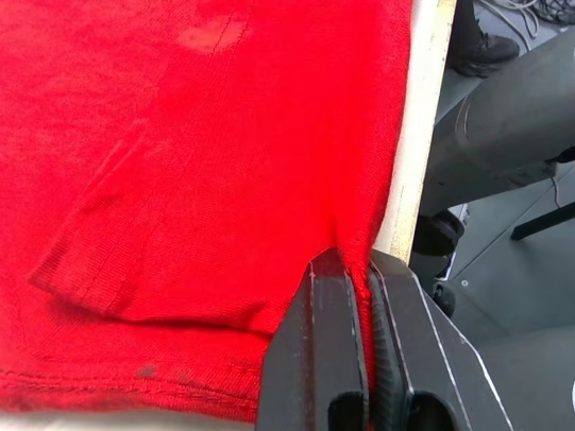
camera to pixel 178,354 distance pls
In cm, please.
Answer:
8.9 cm
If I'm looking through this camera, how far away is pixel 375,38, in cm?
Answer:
11.7 cm
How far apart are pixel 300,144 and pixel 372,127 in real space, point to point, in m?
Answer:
0.025 m
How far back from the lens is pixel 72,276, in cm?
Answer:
10.1 cm
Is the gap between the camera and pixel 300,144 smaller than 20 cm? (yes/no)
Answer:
Yes
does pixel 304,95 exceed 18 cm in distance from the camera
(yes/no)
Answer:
No
